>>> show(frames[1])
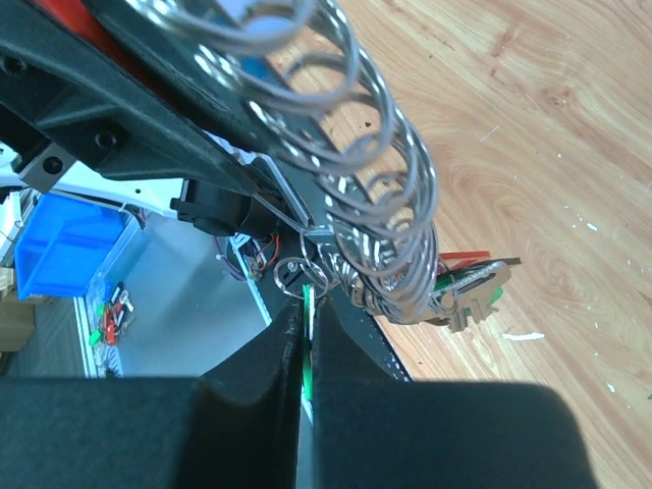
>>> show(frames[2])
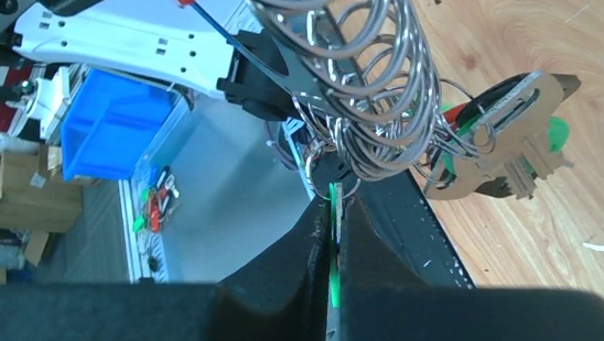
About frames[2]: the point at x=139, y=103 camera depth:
89.0 centimeters
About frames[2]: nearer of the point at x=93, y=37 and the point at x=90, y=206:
the point at x=93, y=37
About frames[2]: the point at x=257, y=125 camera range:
69.8 centimeters
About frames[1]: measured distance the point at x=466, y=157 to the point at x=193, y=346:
46.8 centimeters
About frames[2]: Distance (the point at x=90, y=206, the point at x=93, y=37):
324.4 centimeters
